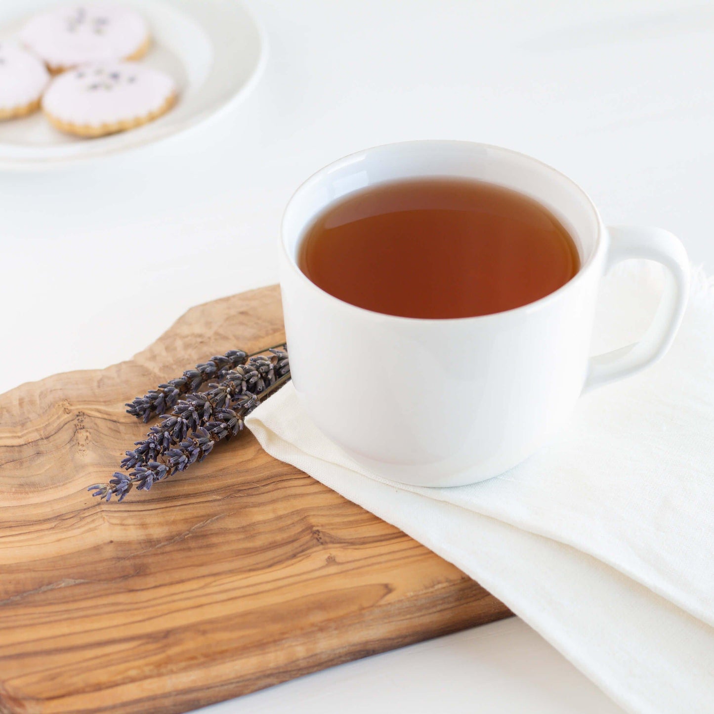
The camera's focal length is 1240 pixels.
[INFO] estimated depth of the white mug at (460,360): 31.8 centimeters
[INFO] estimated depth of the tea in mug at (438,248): 36.6 centimeters
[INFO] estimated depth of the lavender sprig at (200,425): 38.3 centimeters
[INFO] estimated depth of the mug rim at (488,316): 31.2 centimeters
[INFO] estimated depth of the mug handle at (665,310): 34.9 centimeters
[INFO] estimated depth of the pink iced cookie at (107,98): 65.4 centimeters
